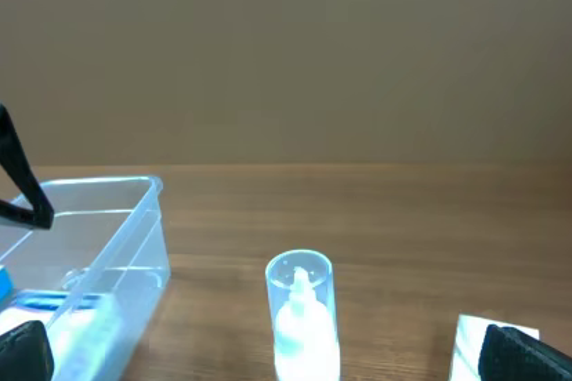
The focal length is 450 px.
Starting at the gripper's fingertips, how far do you go along each camera axis (x right, y down, z forward) to get to the bottle? Answer in cm as x, y, z. -> 1.0, 0.4, 10.1
